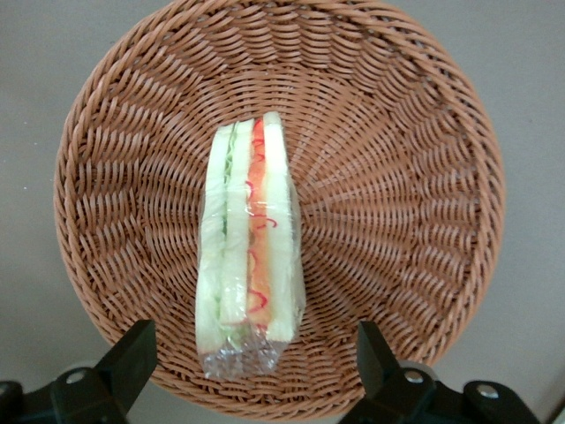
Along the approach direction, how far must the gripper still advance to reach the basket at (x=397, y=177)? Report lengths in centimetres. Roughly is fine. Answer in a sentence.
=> The fingertips would draw level with the basket at (x=397, y=177) after a forward move of 10 centimetres.
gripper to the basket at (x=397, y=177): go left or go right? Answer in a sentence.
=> In this image, the basket at (x=397, y=177) sits on the gripper's right.
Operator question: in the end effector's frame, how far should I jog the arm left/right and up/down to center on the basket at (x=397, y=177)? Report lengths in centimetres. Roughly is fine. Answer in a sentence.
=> The sideways and vertical offset from the gripper's axis to the basket at (x=397, y=177) is 10 centimetres to the right and 7 centimetres up.
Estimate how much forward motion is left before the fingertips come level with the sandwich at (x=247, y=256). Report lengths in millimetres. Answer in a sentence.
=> The gripper's remaining advance to be level with the sandwich at (x=247, y=256) is 15 millimetres.
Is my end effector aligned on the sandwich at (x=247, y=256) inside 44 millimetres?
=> Yes
